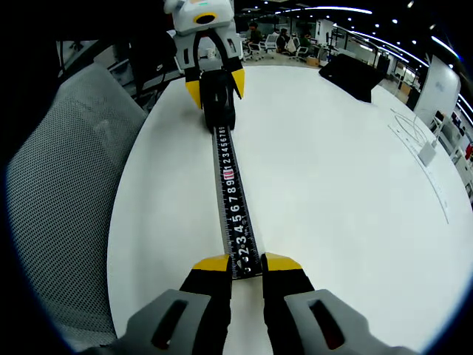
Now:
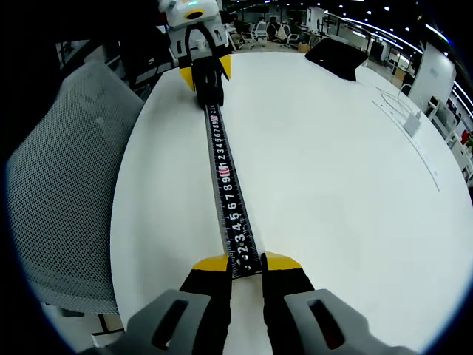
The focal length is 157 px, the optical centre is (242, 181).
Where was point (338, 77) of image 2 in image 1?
[353, 97]
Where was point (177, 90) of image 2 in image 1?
[182, 105]
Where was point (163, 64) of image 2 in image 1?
[171, 72]
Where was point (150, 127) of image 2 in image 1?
[151, 146]
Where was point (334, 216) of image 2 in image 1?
[349, 266]
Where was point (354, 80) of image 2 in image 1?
[369, 101]
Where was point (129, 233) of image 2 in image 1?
[127, 270]
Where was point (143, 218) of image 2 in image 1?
[142, 257]
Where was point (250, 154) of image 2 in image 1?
[265, 194]
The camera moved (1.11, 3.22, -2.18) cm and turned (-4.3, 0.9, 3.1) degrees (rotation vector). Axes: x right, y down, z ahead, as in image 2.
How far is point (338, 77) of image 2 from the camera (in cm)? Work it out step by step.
Same point in image 1: (353, 97)
Lens distortion: too large to triangulate
Depth ≈ 34.6 cm
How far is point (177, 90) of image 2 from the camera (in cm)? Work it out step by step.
Same point in image 1: (182, 105)
Lens distortion: too large to triangulate
Depth ≈ 31.1 cm
